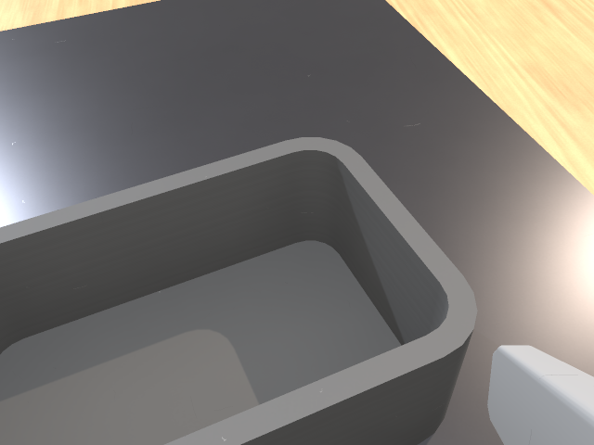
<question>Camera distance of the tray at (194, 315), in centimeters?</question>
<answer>21.4 cm.</answer>
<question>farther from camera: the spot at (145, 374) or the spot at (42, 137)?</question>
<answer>The spot at (42, 137).</answer>
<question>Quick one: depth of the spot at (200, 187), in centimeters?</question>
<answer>19.8 cm.</answer>
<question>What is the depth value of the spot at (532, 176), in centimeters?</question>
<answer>26.7 cm.</answer>
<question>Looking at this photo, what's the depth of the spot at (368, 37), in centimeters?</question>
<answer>35.5 cm.</answer>
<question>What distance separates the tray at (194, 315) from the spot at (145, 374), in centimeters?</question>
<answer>2.7 cm.</answer>
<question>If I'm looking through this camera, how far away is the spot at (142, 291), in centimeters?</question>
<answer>21.9 cm.</answer>
